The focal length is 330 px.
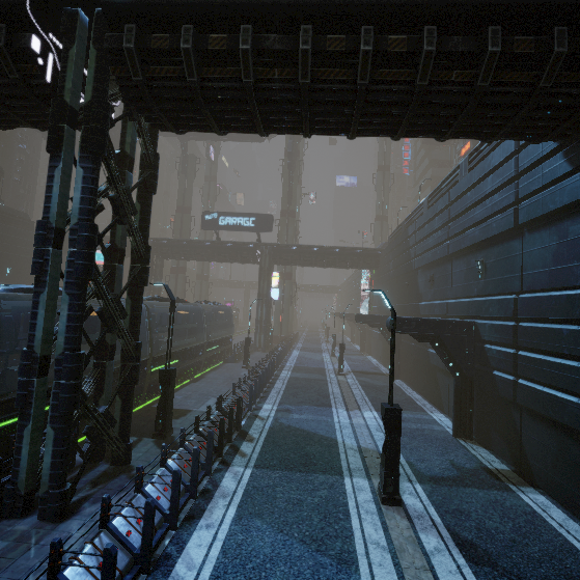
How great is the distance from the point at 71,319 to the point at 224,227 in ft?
94.7

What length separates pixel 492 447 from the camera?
12.7 metres

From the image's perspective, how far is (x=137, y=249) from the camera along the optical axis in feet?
33.2

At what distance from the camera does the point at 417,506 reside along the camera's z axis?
878 centimetres

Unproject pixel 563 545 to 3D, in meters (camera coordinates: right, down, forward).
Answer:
(6.24, 5.80, 7.55)

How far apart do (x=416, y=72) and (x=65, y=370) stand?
10332 mm

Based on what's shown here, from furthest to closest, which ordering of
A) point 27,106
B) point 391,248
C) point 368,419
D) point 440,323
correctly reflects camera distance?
1. point 391,248
2. point 368,419
3. point 440,323
4. point 27,106

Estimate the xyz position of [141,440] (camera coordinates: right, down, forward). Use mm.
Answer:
(-5285, 5356, 12037)

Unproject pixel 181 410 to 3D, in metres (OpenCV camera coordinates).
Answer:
(-5.05, 5.58, 15.62)

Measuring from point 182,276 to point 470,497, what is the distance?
4498 cm

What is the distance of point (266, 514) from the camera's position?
8149 millimetres

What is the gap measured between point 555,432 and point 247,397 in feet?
40.4

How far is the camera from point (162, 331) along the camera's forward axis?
1889 cm

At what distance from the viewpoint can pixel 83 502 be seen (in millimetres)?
8238

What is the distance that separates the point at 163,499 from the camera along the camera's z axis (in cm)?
776

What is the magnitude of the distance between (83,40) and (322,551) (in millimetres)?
13155

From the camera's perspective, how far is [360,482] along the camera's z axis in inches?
388

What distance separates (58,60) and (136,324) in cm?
732

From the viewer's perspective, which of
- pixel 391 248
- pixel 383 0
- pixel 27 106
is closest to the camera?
pixel 383 0

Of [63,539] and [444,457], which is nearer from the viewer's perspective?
[63,539]

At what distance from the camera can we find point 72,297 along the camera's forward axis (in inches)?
304

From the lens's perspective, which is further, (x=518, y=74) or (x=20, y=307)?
(x=20, y=307)

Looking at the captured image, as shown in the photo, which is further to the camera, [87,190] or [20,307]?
[20,307]
